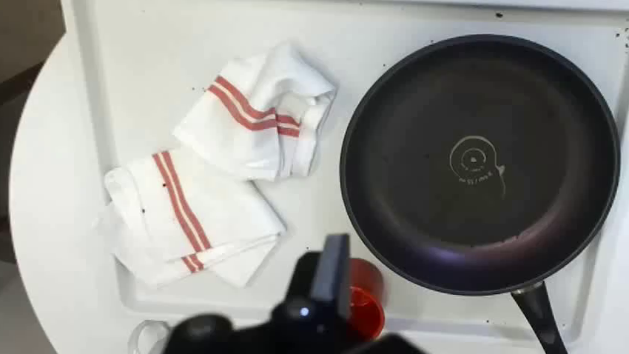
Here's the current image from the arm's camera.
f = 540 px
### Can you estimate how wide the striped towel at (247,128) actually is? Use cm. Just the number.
14.1

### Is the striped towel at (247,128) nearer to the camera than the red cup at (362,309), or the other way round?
striped towel

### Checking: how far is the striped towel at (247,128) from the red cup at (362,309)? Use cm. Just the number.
28.2

